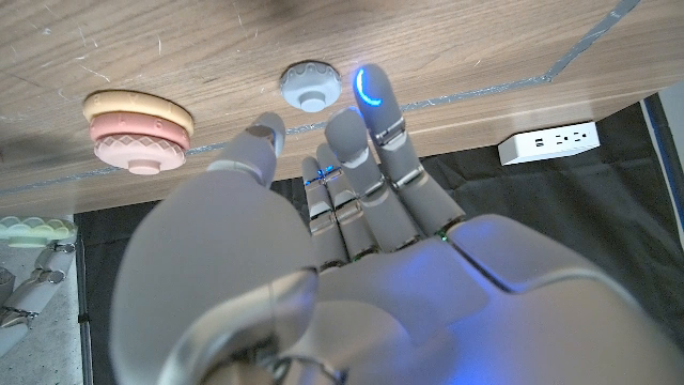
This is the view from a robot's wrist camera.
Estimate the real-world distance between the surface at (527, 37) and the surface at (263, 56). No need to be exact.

0.24 m

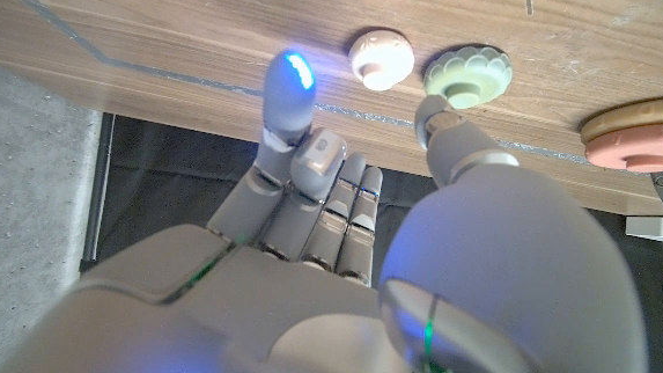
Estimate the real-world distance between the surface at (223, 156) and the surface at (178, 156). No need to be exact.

0.10 m

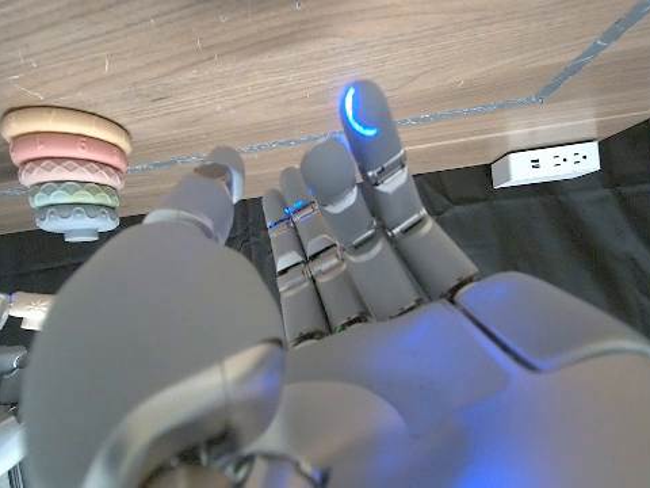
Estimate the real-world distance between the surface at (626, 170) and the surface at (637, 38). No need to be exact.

0.42 m

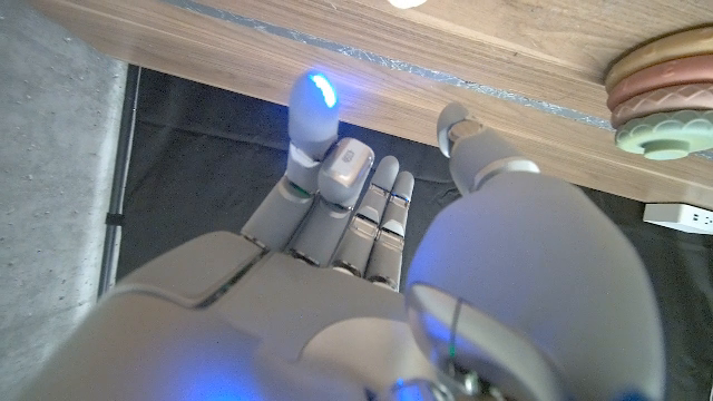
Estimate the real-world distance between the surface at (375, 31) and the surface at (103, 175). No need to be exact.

0.65 m

